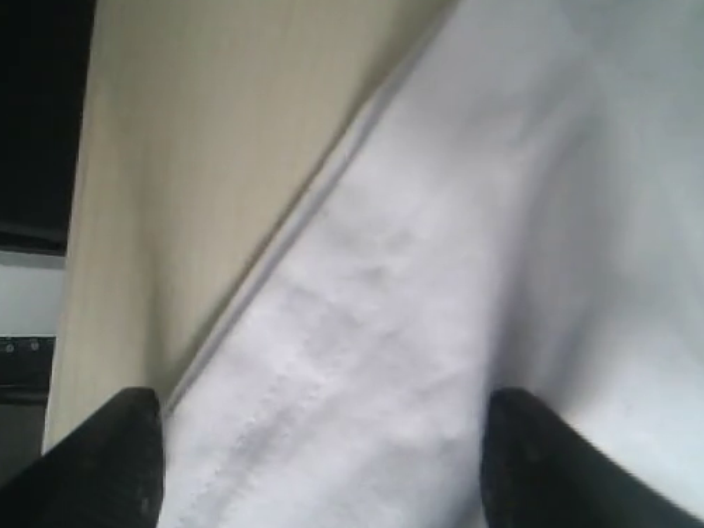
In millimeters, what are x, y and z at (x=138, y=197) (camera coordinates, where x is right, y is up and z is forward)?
(-39, 12, 125)

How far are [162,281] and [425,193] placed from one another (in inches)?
1.99

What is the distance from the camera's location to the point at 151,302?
127 mm

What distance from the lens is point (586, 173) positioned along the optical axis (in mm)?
121

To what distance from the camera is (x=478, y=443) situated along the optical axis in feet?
0.419

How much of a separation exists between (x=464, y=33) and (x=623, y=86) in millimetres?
28

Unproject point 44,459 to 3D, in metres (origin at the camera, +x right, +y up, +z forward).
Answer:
(-0.040, -0.025, 0.090)

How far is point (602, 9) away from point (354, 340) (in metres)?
0.072

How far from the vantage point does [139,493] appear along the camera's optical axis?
0.105 meters

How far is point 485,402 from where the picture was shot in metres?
0.127

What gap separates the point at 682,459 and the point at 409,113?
77 millimetres

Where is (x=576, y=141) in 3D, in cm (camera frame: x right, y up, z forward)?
(3.9, 2.1, 12.1)

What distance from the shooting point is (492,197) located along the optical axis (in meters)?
0.120

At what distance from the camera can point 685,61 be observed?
12.1 centimetres

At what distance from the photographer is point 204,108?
0.407ft

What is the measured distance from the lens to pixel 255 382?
0.127 meters

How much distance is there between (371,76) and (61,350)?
0.076 meters
